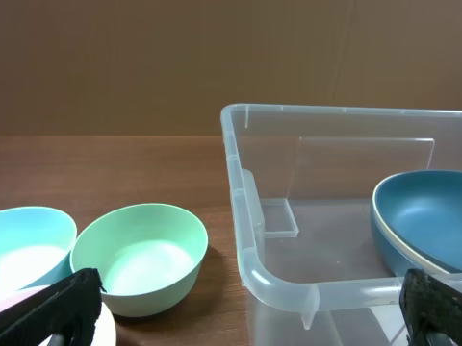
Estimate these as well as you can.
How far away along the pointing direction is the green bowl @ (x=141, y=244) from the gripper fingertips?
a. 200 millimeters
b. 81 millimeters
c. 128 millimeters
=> a
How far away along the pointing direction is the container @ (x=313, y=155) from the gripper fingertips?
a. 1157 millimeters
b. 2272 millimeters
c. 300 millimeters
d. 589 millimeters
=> c
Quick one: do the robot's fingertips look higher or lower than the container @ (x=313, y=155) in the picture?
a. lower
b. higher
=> a
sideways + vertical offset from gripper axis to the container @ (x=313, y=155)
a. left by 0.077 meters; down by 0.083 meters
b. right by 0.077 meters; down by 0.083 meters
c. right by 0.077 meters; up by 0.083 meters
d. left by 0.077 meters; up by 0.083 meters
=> b
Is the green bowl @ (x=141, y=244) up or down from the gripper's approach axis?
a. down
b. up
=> a
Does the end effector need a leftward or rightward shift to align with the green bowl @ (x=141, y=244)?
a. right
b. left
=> b
